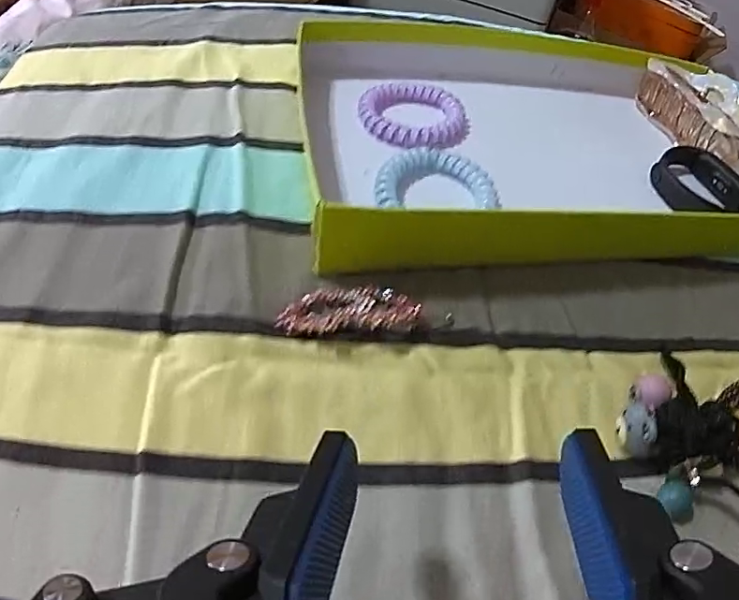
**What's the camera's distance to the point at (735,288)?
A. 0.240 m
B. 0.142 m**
A.

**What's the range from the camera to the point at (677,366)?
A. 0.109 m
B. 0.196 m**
B.

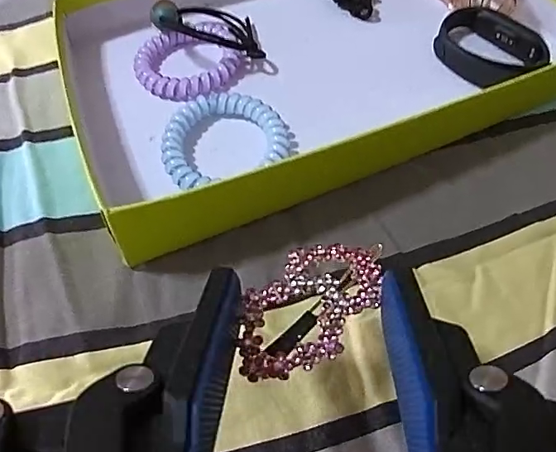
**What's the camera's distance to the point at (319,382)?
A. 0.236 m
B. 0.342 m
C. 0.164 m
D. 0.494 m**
C.

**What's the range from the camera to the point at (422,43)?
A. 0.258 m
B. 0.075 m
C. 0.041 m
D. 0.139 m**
A.

